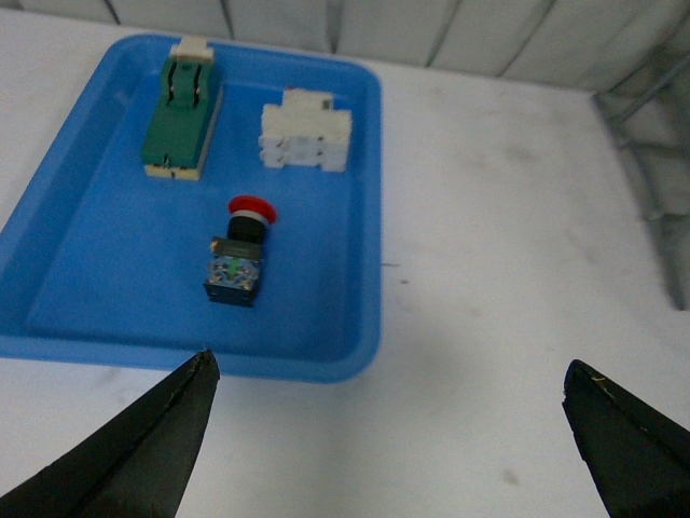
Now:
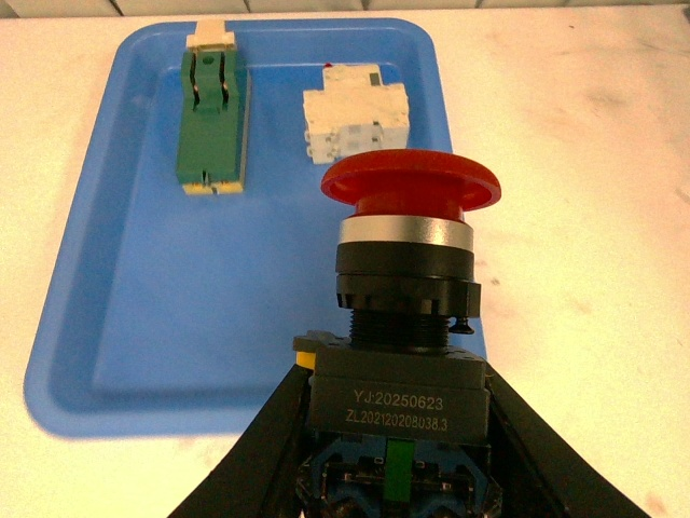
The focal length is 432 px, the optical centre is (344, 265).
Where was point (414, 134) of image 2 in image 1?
[353, 152]
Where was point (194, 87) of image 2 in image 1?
[170, 88]
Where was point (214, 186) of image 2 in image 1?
[173, 170]
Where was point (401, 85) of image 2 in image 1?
[347, 113]
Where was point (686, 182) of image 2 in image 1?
[573, 226]
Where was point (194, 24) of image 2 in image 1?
[180, 38]
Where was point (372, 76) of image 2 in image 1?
[325, 102]
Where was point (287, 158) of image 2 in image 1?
[242, 158]
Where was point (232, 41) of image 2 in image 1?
[210, 56]
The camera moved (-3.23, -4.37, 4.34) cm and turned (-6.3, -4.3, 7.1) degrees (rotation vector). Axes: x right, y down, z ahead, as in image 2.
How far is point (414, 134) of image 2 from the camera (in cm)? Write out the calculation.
Match in image 1: (353, 152)
Lens distortion: small
Corrected for the turn = (353, 152) rotated by (6.3, 4.3, -7.1) degrees = (369, 97)
Shift in x = 369 − 414 = -45 px
Pixels from centre = 369 − 344 = 25 px
Depth = (focal length × move right − pixels from centre × move ahead) ÷ shift = (432 × (-3.23) − 25 × 4.34) ÷ (-45) = (-1395.36 − 108.5) ÷ (-45) = -1503.86 ÷ (-45) = 33.4 cm
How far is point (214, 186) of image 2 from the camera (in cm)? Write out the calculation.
Match in image 1: (173, 170)
Lens distortion: small
Corrected for the turn = (173, 170) rotated by (6.3, 4.3, -7.1) degrees = (192, 142)
Shift in y = 142 − 186 = -44 px
Pixels from centre = 142 − 265 = -123 px
Depth = (focal length × move down − pixels from centre × move ahead) ÷ shift = (432 × (-4.37) − (-123) × 4.34) ÷ (-44) = (-1887.84 − (-533.82)) ÷ (-44) = -1354.02 ÷ (-44) = 30.8 cm
